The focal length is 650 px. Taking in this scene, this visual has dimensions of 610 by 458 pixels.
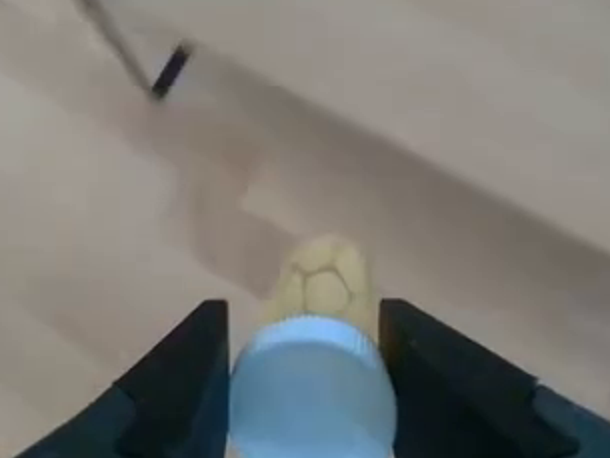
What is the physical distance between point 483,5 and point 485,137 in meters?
0.06

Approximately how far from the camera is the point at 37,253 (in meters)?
0.45

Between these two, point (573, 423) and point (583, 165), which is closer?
point (573, 423)

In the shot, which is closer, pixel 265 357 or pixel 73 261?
pixel 265 357

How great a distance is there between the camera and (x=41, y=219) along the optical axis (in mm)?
454

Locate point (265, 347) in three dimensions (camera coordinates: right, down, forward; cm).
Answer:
(-0.6, 1.7, 9.4)

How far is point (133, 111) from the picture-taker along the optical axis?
465 mm

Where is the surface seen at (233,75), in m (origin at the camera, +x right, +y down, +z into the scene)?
(-0.053, -0.111, 0.464)

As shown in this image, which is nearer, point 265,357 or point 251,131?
point 265,357

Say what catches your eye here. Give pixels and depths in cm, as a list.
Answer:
- yellowish bottle (307, 371): 9.3 cm

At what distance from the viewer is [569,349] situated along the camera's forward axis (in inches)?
16.12

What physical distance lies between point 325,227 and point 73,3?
26.5 cm

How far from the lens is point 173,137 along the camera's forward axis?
458 millimetres

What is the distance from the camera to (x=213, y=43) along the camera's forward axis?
308 millimetres

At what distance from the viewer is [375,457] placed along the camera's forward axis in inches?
3.78

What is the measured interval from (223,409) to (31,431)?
0.40 meters

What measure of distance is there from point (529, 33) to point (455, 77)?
0.04 meters

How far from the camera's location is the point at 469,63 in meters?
0.30
